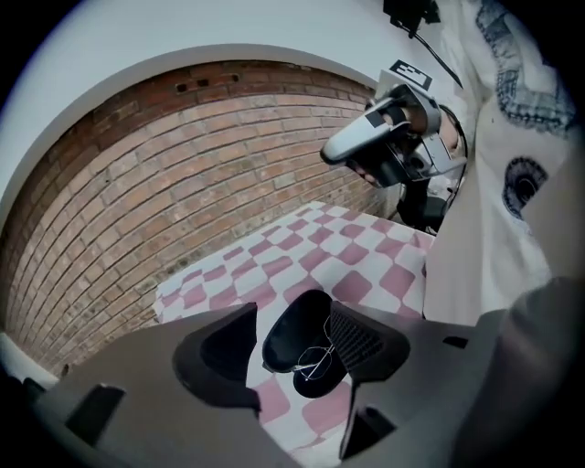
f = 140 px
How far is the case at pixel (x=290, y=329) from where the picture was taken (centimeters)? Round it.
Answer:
Roughly 22 cm
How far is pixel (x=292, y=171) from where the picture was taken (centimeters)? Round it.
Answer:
Roughly 61 cm
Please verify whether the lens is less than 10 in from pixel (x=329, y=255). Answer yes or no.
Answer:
No
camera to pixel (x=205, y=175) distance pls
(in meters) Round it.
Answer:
Roughly 0.41 m
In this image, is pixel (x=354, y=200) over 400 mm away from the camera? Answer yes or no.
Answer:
Yes
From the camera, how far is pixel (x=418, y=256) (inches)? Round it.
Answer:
Roughly 11 in
